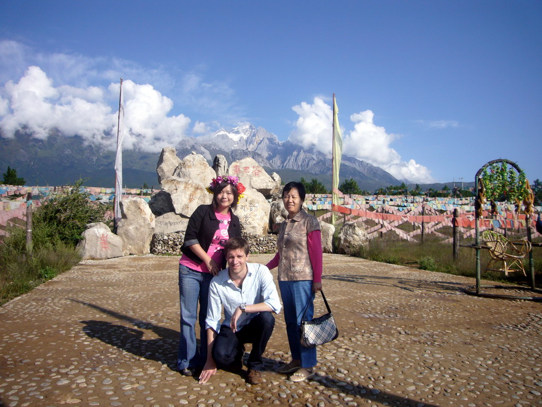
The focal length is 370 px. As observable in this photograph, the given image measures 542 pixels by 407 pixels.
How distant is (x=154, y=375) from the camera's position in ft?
11.4

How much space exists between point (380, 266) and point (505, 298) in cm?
444

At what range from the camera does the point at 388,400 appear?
3041 millimetres

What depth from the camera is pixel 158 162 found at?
1870cm

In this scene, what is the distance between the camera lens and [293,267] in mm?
3480

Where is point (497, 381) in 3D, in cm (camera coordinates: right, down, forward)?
(211, 165, 344)

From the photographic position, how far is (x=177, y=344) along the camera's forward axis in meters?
4.38

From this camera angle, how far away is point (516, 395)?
3.18 meters

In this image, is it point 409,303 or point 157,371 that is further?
point 409,303

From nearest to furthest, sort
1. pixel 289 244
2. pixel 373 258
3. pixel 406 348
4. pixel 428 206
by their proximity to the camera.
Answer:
pixel 289 244 < pixel 406 348 < pixel 373 258 < pixel 428 206

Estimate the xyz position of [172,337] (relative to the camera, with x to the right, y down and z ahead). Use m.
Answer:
(-1.24, 1.68, 4.63)

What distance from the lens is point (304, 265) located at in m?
3.47

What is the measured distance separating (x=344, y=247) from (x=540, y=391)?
10.8m

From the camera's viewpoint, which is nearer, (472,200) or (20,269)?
(20,269)

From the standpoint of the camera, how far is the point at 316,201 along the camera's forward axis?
25938 millimetres

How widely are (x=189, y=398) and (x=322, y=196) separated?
3033 centimetres

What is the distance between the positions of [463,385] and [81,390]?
336 centimetres

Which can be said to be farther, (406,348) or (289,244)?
(406,348)

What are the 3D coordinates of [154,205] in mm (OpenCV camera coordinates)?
(-4925, 79, 15664)

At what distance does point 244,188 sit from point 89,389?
95.6 inches

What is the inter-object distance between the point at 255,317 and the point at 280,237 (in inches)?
31.8

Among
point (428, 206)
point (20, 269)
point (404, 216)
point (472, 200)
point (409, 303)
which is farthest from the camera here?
point (472, 200)

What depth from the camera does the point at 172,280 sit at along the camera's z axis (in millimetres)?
8688
